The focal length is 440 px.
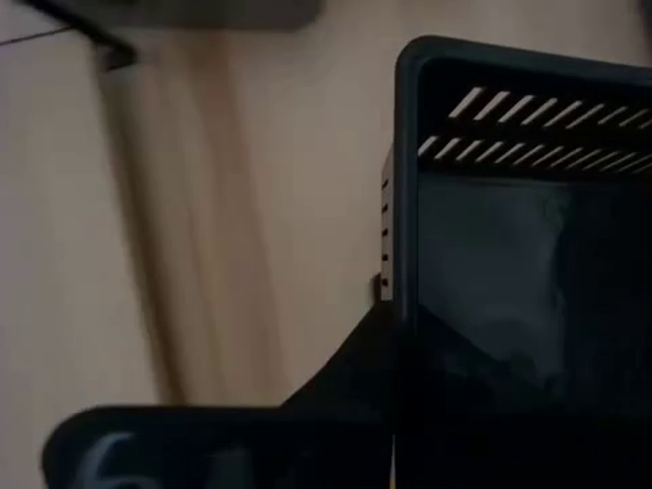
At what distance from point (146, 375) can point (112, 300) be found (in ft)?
0.178

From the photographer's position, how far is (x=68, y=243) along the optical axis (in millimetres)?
294

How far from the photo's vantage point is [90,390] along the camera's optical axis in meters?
0.308

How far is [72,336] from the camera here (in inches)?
12.05

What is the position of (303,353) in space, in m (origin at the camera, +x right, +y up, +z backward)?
(-0.015, -0.075, -0.301)

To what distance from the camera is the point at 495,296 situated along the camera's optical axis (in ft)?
0.541

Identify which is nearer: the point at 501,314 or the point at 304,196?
the point at 501,314

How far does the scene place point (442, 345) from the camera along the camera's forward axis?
7.7cm

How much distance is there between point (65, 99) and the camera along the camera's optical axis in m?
0.281

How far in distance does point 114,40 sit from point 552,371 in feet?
0.998

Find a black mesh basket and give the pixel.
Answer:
[576,258]

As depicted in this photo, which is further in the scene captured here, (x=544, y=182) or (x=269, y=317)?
(x=269, y=317)

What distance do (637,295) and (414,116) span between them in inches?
5.38

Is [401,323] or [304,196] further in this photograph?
[304,196]

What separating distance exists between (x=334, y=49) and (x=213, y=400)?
0.251m

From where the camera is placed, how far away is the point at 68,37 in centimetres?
27.8

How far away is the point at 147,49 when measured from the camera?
0.304 meters

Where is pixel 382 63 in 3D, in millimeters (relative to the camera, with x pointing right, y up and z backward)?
(36, 114, -274)
